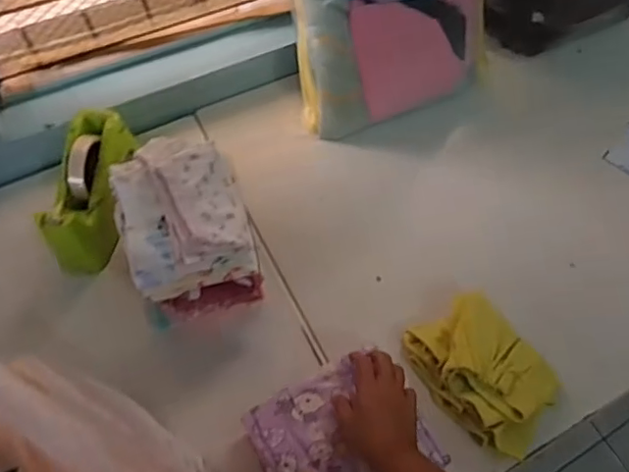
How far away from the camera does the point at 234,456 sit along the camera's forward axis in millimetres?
688

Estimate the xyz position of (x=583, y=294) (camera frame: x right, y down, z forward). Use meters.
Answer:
(0.379, 0.083, 0.755)

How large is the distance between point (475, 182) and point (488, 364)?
32.5 centimetres

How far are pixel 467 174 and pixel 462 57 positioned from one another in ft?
0.587

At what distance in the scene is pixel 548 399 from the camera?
2.132 feet

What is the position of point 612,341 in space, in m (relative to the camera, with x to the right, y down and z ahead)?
(0.401, 0.143, 0.718)

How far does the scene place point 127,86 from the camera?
89.3 centimetres

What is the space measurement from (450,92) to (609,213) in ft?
1.019

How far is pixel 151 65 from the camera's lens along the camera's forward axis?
91.0 centimetres

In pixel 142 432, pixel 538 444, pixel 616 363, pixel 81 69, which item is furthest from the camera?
pixel 81 69

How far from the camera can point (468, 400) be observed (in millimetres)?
646

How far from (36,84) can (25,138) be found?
3.23 inches

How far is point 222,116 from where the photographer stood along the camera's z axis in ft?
3.076

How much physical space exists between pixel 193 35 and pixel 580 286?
28.34 inches

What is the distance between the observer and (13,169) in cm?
87.3

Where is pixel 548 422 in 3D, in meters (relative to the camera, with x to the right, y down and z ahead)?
(0.281, 0.225, 0.652)

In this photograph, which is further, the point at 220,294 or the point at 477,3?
the point at 477,3

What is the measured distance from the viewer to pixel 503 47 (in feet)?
3.198

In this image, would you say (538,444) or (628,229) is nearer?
(538,444)

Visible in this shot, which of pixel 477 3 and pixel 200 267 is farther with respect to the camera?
pixel 477 3

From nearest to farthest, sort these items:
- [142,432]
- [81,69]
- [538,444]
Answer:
[142,432] → [538,444] → [81,69]

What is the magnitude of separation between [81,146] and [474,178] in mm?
563

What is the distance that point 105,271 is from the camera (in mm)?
786
